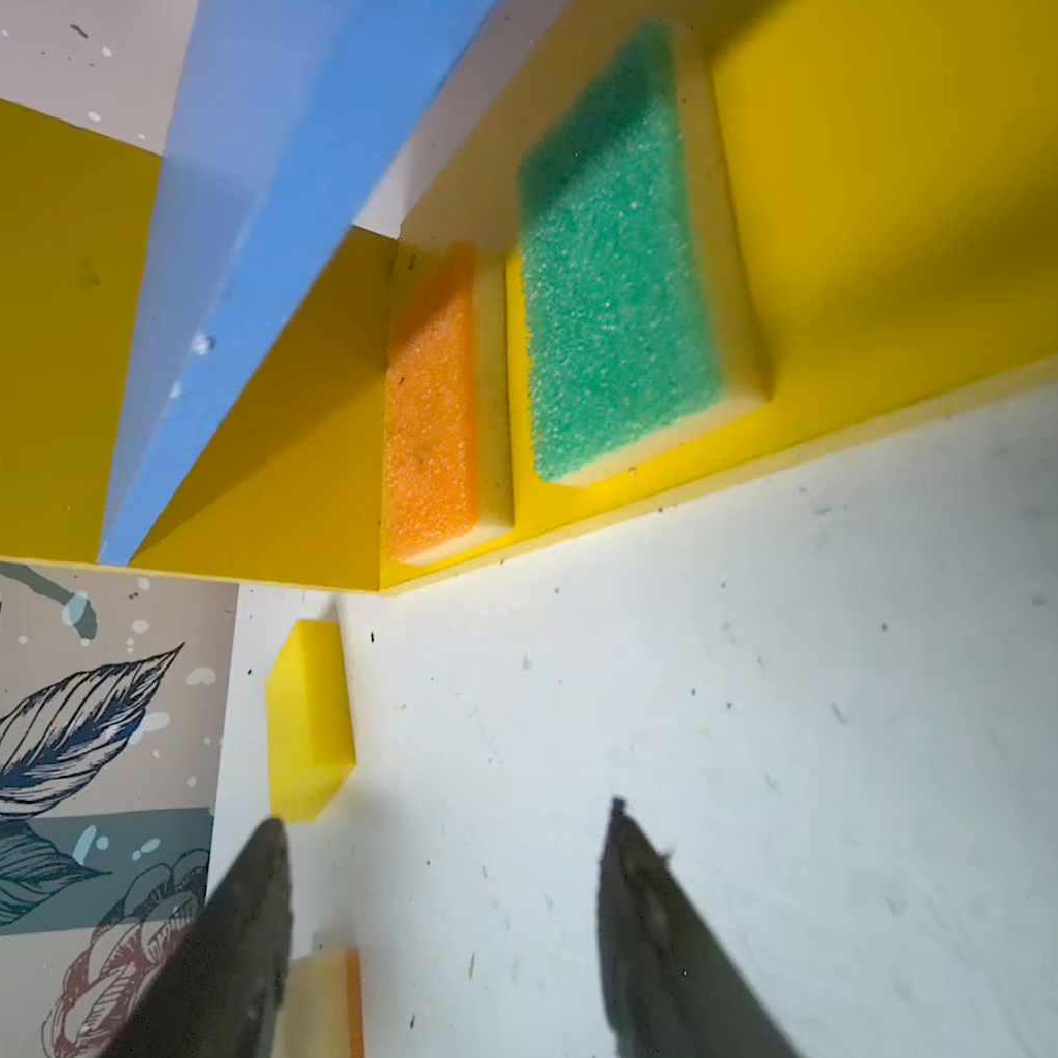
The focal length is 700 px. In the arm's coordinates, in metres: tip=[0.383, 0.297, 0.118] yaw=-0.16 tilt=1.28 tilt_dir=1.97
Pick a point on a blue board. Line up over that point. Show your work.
Blue board: at (315, 112)
Going straight down, the gripper lands at: (895, 843)
Gap right in the image ≈ 0.037 m (as if seen from straight overhead; perspective puts the point's pixel left of the landing spot)
Gap up in the image ≈ 0.075 m
Image right, in the arm's axes = (cos(yaw), sin(yaw)) = (cos(-0.16), sin(-0.16)) = (0.987, -0.159)
Image up, in the arm's axes = (-sin(yaw), cos(yaw)) = (0.159, 0.987)
Move = gap right · image right + gap up · image up = 0.037 · (0.987, -0.159) + 0.075 · (0.159, 0.987) = (0.048, 0.068) m
Target = tip + move = (0.383, 0.297) + (0.048, 0.068) = (0.431, 0.365) m
Distance to move = √(0.048² + 0.068²) = 0.083 m
Lined up to begin with (within 0.02 m)? 0.083 ≥ 0.02, so no
